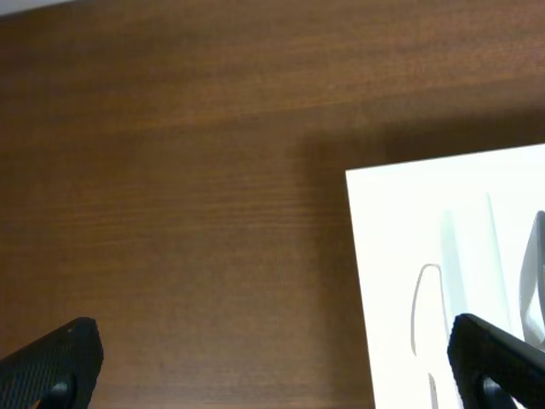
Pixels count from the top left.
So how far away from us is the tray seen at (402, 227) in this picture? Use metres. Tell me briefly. The tray seen at (402, 227) sits 0.292 meters from the camera.
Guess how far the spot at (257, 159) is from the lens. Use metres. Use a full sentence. The camera is separated from the spot at (257, 159) by 0.325 meters.
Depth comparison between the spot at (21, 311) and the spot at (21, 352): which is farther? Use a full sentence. Seen from the camera, of the spot at (21, 311) and the spot at (21, 352) the further one is the spot at (21, 311).
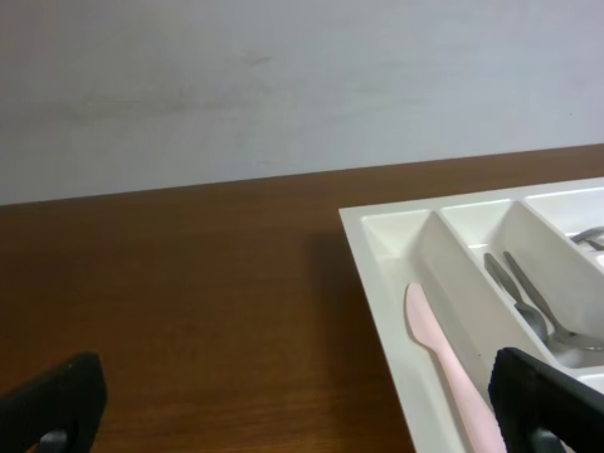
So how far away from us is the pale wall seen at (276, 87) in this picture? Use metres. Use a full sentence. The pale wall seen at (276, 87) sits 0.558 meters from the camera.
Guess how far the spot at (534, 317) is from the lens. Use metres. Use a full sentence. The camera is separated from the spot at (534, 317) by 0.313 meters.
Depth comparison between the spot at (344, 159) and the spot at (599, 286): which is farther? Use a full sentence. Seen from the camera, of the spot at (344, 159) and the spot at (599, 286) the further one is the spot at (344, 159).
